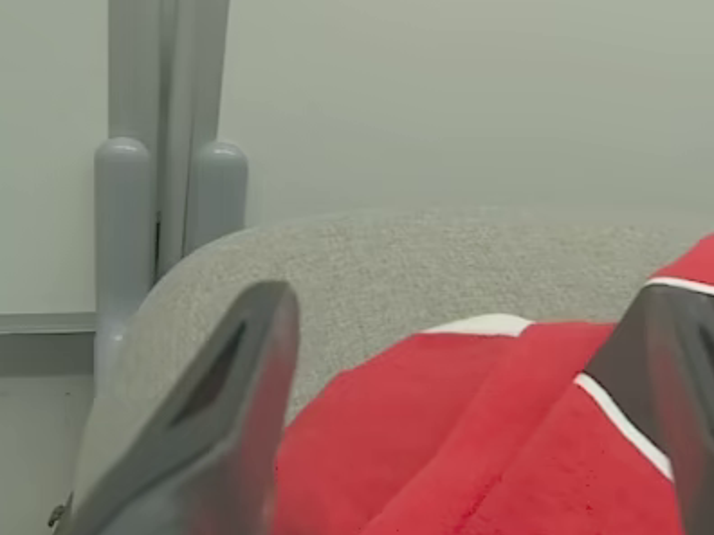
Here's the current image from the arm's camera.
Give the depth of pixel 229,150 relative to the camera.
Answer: ~66.3 cm
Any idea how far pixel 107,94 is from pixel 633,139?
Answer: ~42.5 cm
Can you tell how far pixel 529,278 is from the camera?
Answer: ~35.2 cm
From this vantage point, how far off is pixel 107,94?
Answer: ~63.0 cm
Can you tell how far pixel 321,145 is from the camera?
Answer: ~68.2 cm
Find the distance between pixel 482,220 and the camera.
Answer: ~39.9 cm
